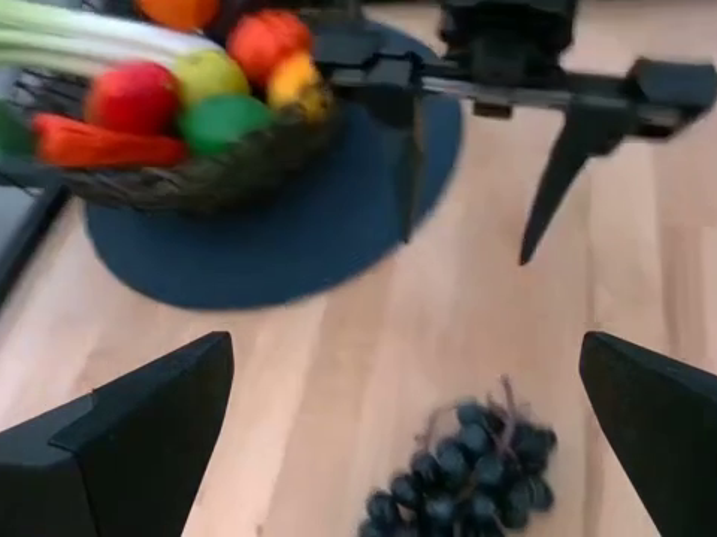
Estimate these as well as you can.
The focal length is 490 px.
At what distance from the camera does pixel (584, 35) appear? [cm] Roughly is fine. 46 cm
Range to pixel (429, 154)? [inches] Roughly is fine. 17 in
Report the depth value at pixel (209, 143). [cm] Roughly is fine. 39 cm
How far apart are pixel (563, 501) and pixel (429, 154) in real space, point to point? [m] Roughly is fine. 0.28 m
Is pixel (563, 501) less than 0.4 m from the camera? yes
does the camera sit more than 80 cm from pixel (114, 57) no
